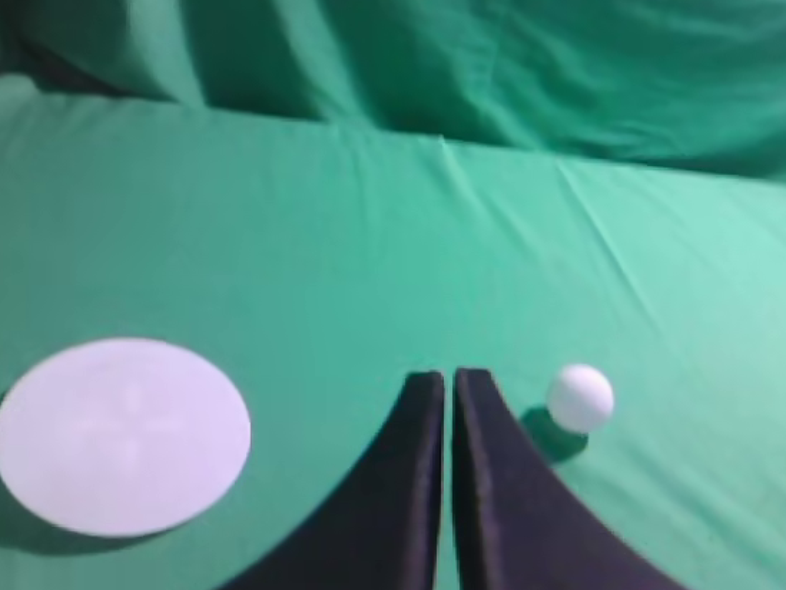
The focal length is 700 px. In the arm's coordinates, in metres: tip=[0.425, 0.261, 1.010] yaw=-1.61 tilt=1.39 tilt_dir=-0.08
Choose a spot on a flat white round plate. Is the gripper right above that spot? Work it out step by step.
Flat white round plate: at (120, 436)
Spot straight below the gripper: below the picture
Error right in the picture: about -0.116 m
Error up in the picture: about 0.159 m
Picture right, in the arm's axes = (cos(yaw), sin(yaw)) = (cos(-1.61), sin(-1.61)) = (-0.039, -0.999)
Picture up, in the arm's axes = (-sin(yaw), cos(yaw)) = (0.999, -0.039)
Move = error right * picture right + error up * picture up = -0.116 * (-0.039, -0.999) + 0.159 * (0.999, -0.039) = (0.163, 0.110) m
Target = tip + move = (0.425, 0.261) + (0.163, 0.110) = (0.588, 0.371) m
Length of the move = sqrt(0.163^2 + 0.110^2) = 0.197 m
Lined up (within 0.02 m)? 0.197 >= 0.02, so no
